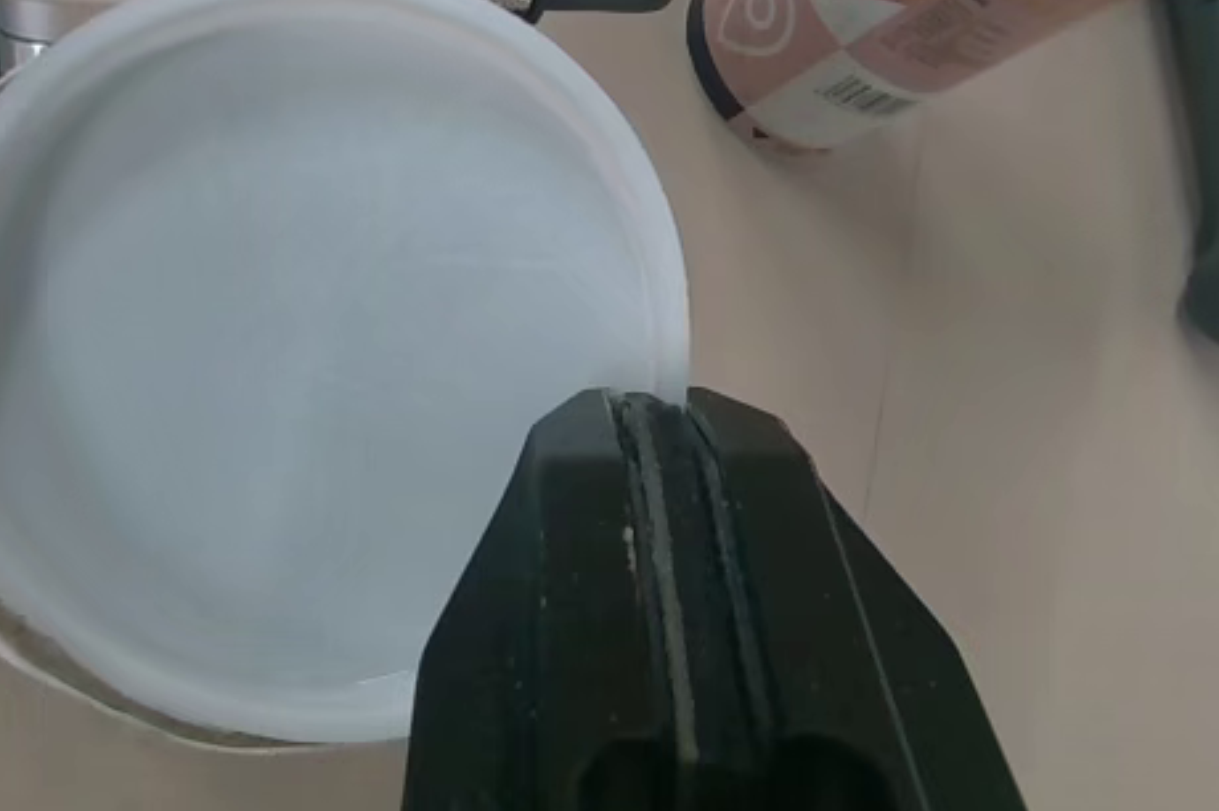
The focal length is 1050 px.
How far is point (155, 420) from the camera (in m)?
0.102
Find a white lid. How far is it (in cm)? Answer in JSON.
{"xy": [258, 276], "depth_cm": 10.4}
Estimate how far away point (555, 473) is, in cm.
7.2
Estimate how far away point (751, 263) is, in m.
0.292
